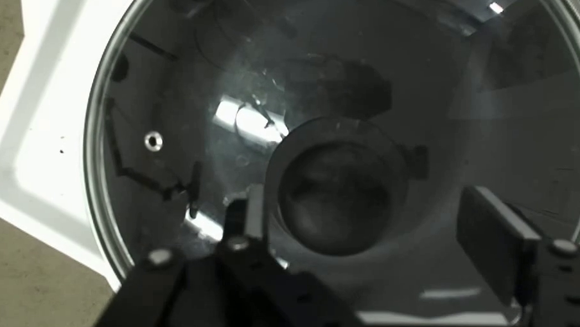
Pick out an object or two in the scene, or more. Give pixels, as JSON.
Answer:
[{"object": "glass lid", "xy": [354, 78]}, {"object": "black knob", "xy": [338, 199]}]

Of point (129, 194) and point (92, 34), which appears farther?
point (92, 34)

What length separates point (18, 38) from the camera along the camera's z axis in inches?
44.52

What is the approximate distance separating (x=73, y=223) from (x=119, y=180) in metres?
0.179

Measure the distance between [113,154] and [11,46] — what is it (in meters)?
1.130

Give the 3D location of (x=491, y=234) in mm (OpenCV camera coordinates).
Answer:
(61, 22, 146)

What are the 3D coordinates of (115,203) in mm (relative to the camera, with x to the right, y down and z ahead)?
(-82, 19, 220)

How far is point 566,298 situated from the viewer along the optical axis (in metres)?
0.093

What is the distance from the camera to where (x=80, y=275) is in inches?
50.32

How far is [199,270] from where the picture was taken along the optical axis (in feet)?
0.386

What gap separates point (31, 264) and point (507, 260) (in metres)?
1.402

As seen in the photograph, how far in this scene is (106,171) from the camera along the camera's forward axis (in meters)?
0.220

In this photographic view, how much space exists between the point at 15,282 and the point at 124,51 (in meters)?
1.334

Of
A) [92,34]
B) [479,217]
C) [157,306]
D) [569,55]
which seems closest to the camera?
[157,306]

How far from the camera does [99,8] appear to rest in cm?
33.0

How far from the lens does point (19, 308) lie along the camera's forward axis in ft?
4.305

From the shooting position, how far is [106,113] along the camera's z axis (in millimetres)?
218

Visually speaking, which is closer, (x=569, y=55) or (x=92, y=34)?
(x=569, y=55)
